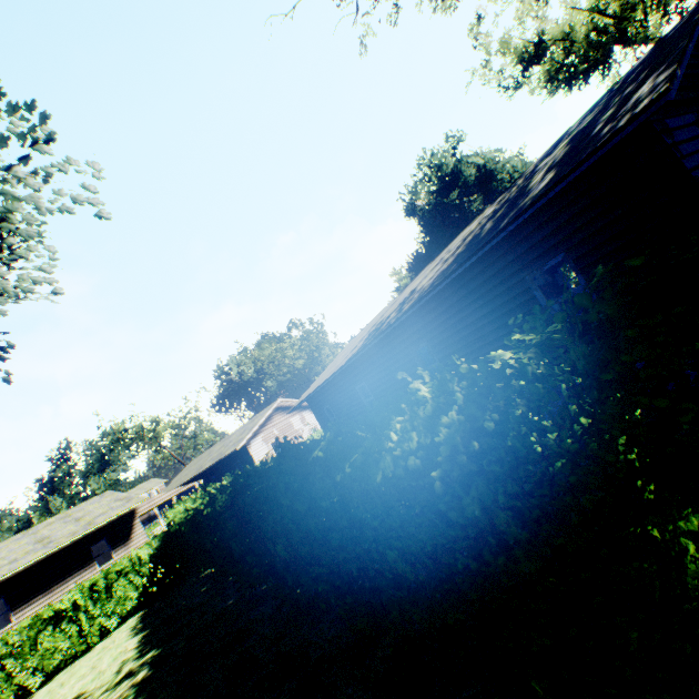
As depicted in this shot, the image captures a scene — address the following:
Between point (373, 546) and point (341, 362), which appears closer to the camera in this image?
point (373, 546)

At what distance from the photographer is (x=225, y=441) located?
38.2 metres

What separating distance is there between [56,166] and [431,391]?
14904 millimetres

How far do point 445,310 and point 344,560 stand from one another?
7206 millimetres

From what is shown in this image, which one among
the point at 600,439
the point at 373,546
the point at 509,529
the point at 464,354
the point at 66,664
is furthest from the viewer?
the point at 66,664

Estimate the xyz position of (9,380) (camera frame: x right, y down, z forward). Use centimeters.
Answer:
(-1152, 104, 1213)

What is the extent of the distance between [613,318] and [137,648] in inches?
593

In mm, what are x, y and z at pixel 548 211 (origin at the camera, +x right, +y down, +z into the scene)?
(3952, -2731, 7004)

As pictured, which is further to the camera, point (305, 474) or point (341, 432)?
point (305, 474)

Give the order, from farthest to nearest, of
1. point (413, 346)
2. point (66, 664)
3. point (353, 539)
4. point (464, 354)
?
point (66, 664) > point (413, 346) > point (464, 354) > point (353, 539)

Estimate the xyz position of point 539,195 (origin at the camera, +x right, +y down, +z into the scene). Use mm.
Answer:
(3113, -2505, 5776)

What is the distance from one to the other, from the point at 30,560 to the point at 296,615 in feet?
71.8

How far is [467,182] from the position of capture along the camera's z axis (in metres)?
56.4

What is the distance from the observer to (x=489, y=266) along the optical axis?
8531 mm

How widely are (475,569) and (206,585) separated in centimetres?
1381

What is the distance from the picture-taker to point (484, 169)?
205 feet

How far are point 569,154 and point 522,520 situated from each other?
22.3 feet

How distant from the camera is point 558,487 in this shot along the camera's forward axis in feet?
8.15

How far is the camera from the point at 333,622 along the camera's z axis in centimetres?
621

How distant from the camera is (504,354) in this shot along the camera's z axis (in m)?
3.06

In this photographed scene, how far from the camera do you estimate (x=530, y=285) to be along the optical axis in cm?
789

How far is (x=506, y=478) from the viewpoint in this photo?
94.1 inches

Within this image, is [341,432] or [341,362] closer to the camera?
[341,432]
